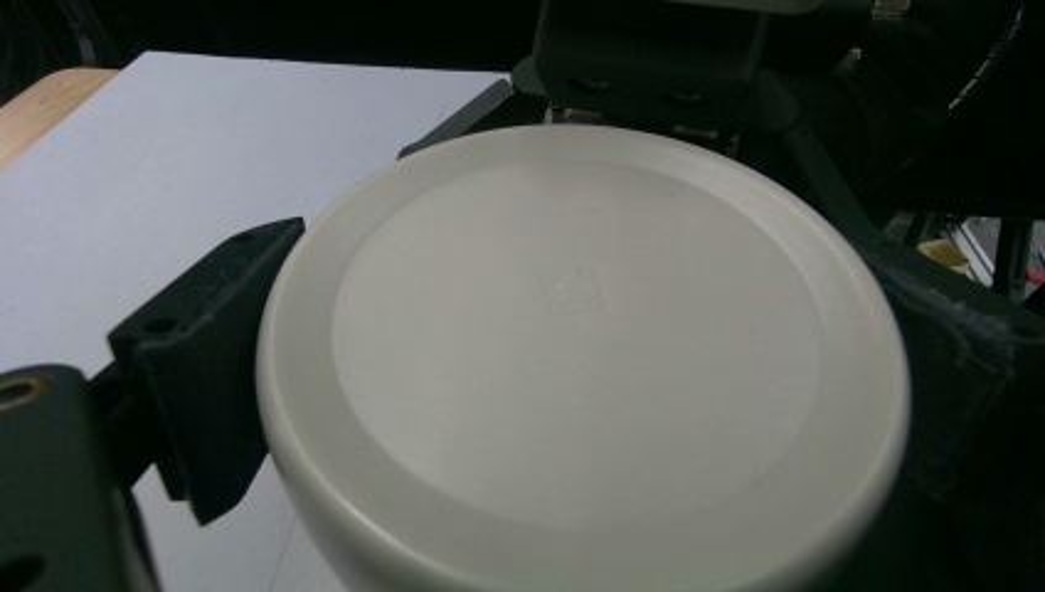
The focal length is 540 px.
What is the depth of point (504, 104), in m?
0.14
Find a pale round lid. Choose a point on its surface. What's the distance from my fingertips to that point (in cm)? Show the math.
Where the fingertips would meet: at (546, 273), depth ~ 10.8 cm
Pale round lid: at (582, 368), depth ~ 6.9 cm
Forward = object depth - fingertip depth = 6.9 - 10.8 = -3.9 cm
Right of the fingertips ~ 0.3 cm
Down from the fingertips ~ 1.4 cm
Distance = sqrt(forward**2 + right**2 + down**2) = sqrt((-3.9)**2 + 0.3**2 + 1.4**2) = 4.2 cm
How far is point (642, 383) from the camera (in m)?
0.07
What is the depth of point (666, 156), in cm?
9.5
